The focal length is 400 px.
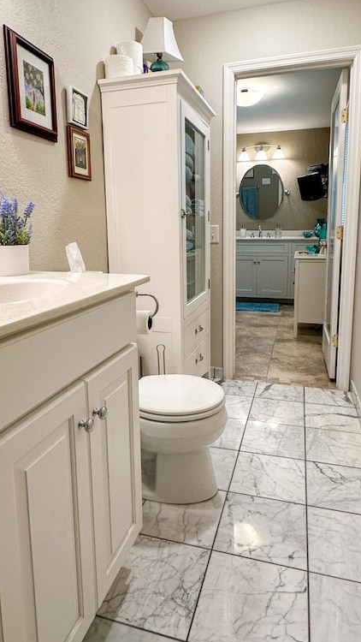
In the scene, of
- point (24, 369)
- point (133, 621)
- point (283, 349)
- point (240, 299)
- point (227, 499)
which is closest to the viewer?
point (24, 369)

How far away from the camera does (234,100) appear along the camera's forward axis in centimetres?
241

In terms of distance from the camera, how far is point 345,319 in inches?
97.6

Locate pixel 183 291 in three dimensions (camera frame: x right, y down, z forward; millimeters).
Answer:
(16, -155, 1976)

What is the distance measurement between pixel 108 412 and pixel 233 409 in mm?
1462

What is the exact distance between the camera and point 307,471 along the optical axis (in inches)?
70.3

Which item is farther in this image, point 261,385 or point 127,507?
point 261,385

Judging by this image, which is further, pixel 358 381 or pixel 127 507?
pixel 358 381

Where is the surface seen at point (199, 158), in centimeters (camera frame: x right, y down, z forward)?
(11, -95, 223)

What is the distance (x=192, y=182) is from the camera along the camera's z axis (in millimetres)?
2107

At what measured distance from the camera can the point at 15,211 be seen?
4.03 feet

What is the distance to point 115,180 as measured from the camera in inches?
74.2

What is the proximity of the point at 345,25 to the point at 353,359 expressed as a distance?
77.9 inches

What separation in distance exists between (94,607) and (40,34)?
177 centimetres

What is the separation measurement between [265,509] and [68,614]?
88 cm

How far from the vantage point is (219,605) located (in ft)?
3.88

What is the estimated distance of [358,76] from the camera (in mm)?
2152

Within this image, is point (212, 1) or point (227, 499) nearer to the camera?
point (227, 499)

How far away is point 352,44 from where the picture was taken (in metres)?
2.14

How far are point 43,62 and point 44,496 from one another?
1421 mm

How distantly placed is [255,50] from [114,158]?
1.24 meters

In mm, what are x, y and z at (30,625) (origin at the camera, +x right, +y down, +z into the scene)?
(-263, 529, 753)

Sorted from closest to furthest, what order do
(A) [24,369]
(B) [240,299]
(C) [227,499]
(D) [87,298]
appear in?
(A) [24,369] → (D) [87,298] → (C) [227,499] → (B) [240,299]
